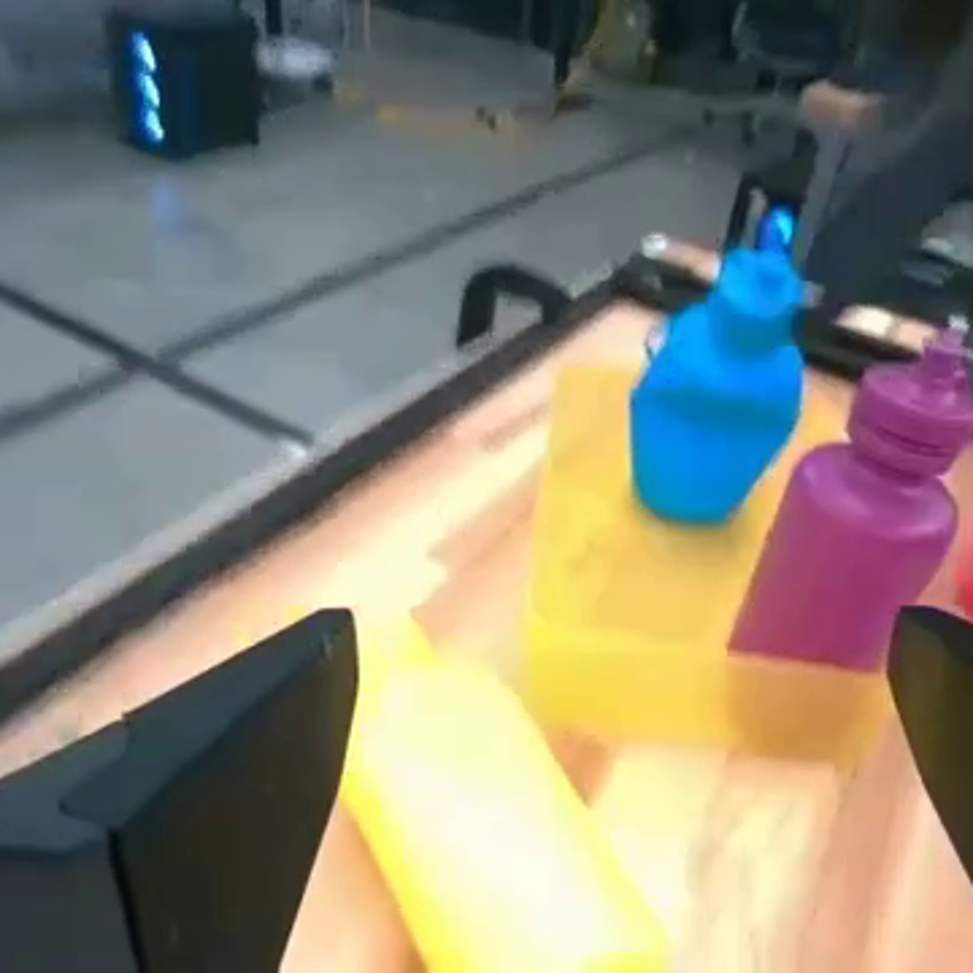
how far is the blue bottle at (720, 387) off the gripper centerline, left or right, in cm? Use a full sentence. Relative to the jaws, the side-to-side position of the blue bottle at (720, 387) is 8 cm to the right.
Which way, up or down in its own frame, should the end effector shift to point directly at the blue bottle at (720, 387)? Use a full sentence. To aim directly at the blue bottle at (720, 387), the end effector must shift, in its own frame, down.
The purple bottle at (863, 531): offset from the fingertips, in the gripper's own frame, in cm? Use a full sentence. In the end effector's own frame, reaching the purple bottle at (863, 531) takes a move of 11 cm to the right, 8 cm down and 23 cm forward.
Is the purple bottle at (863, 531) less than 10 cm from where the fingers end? no
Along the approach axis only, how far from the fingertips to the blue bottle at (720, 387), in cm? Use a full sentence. The along-axis distance from the fingertips to the blue bottle at (720, 387) works out to 37 cm.
